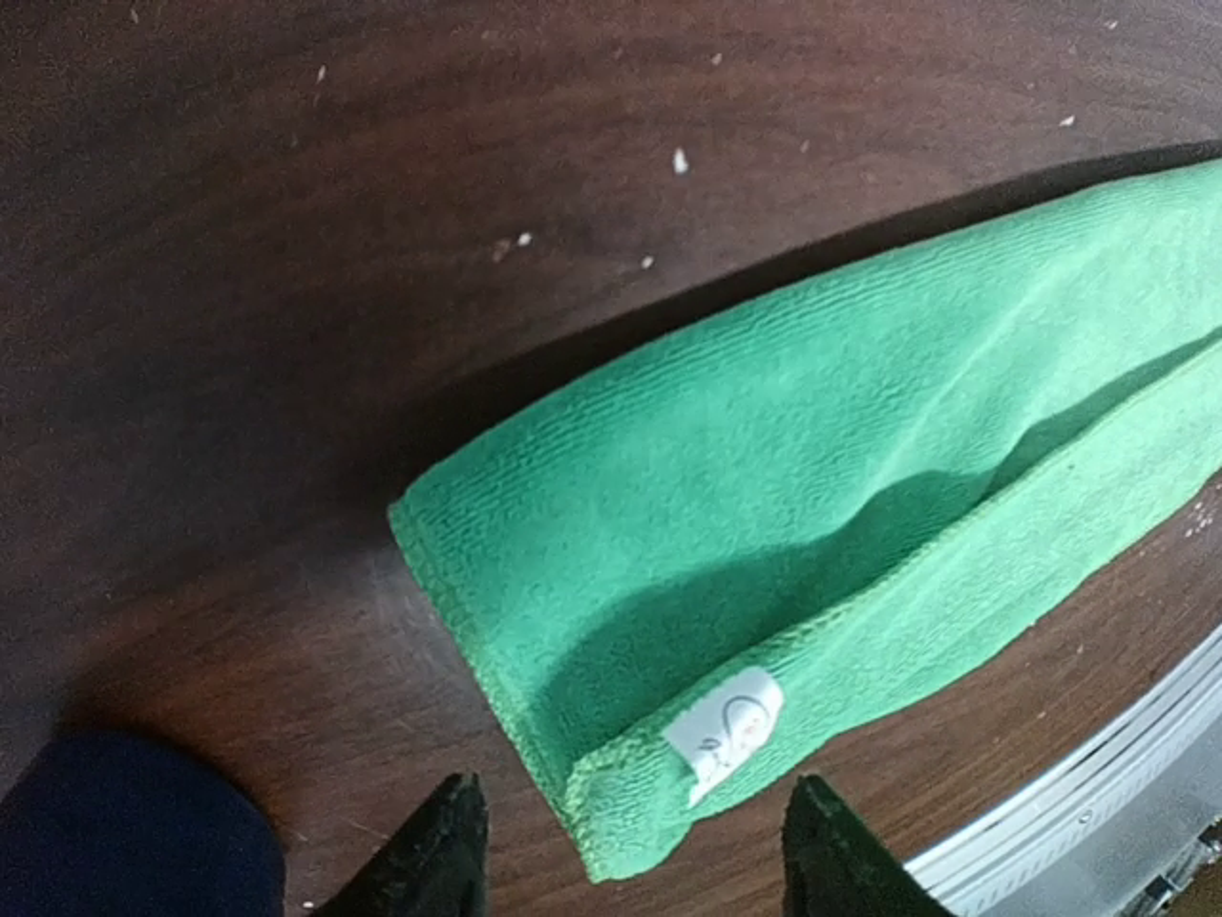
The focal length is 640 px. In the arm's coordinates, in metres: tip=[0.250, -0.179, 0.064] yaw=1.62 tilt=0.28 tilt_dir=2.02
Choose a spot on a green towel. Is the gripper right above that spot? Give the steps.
Green towel: pixel (791, 516)
Spot straight below the gripper: (585, 676)
Gap right in the image ≈ 0.048 m
Gap up in the image ≈ 0.028 m
Image right, in the arm's axes = (cos(yaw), sin(yaw)) = (cos(1.62), sin(1.62)) = (-0.049, 0.999)
Image up, in the arm's axes = (-sin(yaw), cos(yaw)) = (-0.999, -0.049)
Move = gap right · image right + gap up · image up = 0.048 · (-0.049, 0.999) + 0.028 · (-0.999, -0.049) = (-0.030, 0.047) m
Goal = tip + move = (0.250, -0.179) + (-0.030, 0.047) = (0.220, -0.132) m
Length of the move = √((-0.030)² + 0.047²) = 0.056 m
Lined up (within 0.02 m)? 0.056 ≥ 0.02, so no
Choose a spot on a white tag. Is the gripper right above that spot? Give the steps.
White tag: pixel (728, 726)
Spot straight below the gripper: (585, 676)
Gap right in the image ≈ 0.027 m
Gap up in the image ≈ -0.007 m
Image right, in the arm's axes = (cos(yaw), sin(yaw)) = (cos(1.62), sin(1.62)) = (-0.049, 0.999)
Image up, in the arm's axes = (-sin(yaw), cos(yaw)) = (-0.999, -0.049)
Move = gap right · image right + gap up · image up = 0.027 · (-0.049, 0.999) + (-0.007) · (-0.999, -0.049) = (0.006, 0.027) m
Goal = tip + move = (0.250, -0.179) + (0.006, 0.027) = (0.256, -0.152) m
Length of the move = √(0.006² + 0.027²) = 0.028 m
Lined up (within 0.02 m)? 0.028 ≥ 0.02, so no
